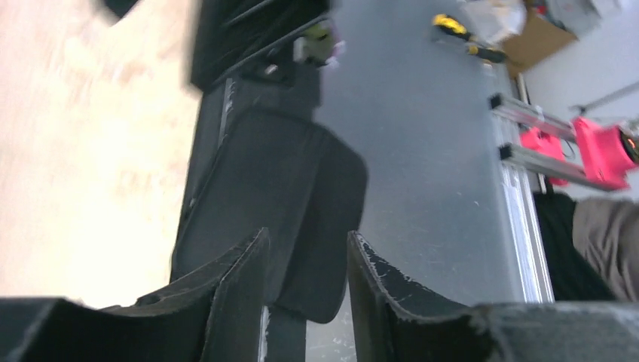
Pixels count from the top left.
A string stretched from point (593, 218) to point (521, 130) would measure thirteen inches.
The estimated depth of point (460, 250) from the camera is nineteen inches.
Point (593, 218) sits thirty-one inches from the camera.
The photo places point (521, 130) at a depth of twenty-seven inches.
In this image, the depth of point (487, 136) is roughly twenty-five inches.
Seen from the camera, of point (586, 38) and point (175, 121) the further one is point (586, 38).
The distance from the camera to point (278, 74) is seventeen inches.
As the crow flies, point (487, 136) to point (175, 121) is twenty-two inches.
